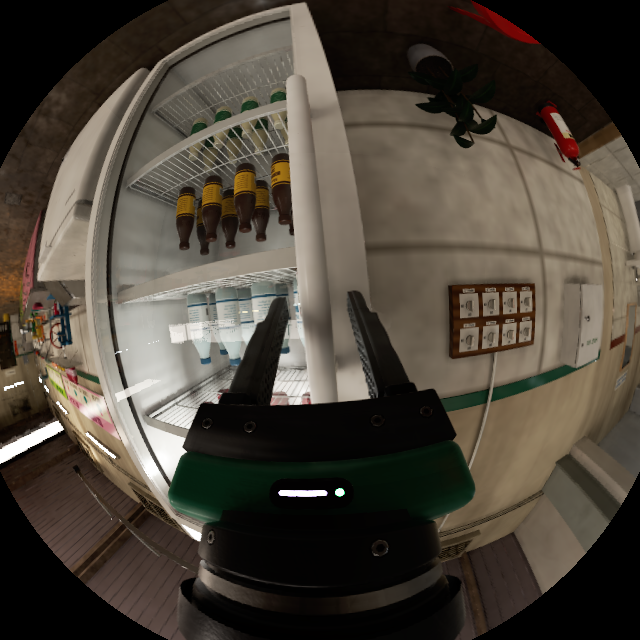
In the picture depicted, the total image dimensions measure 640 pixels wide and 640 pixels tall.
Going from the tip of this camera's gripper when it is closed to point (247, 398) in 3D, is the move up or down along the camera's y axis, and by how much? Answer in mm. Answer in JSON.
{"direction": "down", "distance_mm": 43}

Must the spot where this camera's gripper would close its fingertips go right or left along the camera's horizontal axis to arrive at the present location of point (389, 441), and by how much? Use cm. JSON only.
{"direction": "right", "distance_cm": 2.0}

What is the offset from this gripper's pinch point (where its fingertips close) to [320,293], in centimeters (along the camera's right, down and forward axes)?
(0.2, -0.5, -2.4)

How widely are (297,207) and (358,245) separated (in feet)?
0.25

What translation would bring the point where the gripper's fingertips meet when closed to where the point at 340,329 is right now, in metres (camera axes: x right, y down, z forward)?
(0.022, 0.022, 0.037)

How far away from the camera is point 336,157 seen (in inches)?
7.20

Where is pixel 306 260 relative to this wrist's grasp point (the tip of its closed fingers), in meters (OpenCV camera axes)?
(-0.007, -0.028, -0.026)

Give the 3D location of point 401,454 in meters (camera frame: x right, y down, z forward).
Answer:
(0.020, 0.034, 0.043)

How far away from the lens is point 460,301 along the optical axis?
71.4 cm

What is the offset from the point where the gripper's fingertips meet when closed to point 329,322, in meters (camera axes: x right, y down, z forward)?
(0.009, 0.015, -0.018)

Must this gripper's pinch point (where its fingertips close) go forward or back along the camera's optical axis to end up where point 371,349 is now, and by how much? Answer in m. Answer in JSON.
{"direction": "back", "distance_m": 0.069}

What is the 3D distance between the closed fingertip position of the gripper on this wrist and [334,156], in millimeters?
165

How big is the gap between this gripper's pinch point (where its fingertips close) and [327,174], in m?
0.14

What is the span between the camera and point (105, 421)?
128.3 cm

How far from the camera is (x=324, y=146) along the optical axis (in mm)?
183

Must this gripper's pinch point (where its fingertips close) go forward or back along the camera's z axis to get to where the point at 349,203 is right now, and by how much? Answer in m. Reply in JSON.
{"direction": "forward", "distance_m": 0.021}

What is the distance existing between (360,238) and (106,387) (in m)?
0.59

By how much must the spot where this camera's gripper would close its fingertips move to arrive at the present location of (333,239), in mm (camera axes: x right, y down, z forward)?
(15, -65, 28)

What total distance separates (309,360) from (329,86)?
352mm

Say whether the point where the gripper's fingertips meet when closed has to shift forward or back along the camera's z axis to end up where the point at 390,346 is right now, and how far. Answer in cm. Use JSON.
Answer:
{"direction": "back", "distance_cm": 6.9}
